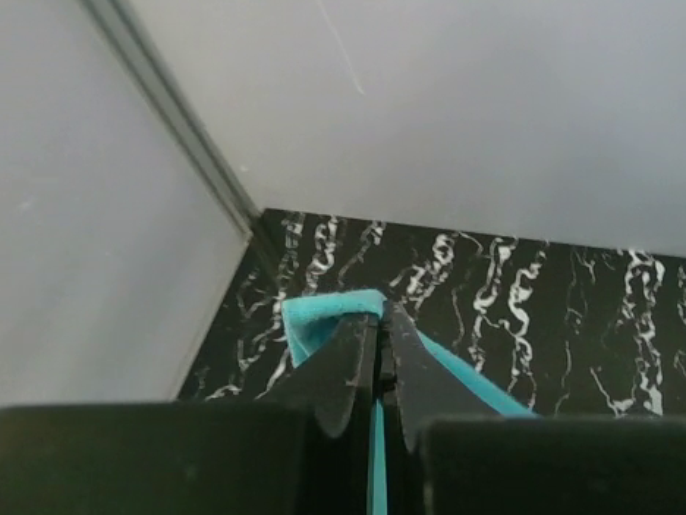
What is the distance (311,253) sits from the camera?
769 millimetres

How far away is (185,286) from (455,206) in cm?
35.6

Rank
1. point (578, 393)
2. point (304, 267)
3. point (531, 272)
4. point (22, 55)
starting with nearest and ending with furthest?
point (22, 55)
point (578, 393)
point (531, 272)
point (304, 267)

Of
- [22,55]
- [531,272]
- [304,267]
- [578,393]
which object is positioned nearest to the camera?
[22,55]

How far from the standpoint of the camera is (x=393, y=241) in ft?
2.446

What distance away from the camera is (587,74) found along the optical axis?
464 millimetres

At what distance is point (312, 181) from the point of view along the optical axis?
2.408ft

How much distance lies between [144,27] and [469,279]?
1.476 ft

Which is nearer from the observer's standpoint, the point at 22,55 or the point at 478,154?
the point at 22,55

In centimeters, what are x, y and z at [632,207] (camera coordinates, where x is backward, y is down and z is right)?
(-58.8, -5.3, 31.1)

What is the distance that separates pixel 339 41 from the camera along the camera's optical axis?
52.2 centimetres

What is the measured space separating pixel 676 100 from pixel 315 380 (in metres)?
0.488

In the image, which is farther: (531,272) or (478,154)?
(531,272)

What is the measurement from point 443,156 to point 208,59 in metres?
0.266

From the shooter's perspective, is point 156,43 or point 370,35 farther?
point 156,43

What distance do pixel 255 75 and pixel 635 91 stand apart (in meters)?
0.368

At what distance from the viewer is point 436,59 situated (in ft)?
1.648

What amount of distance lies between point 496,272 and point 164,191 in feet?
1.331

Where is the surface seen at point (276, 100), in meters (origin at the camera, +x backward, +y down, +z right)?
(-0.622, -0.170, -0.071)

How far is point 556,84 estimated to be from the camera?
48.3 cm

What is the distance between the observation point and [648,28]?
41.1 cm

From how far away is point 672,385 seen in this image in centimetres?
55.9

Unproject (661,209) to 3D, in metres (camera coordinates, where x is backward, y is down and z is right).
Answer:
(-0.573, -0.051, 0.336)
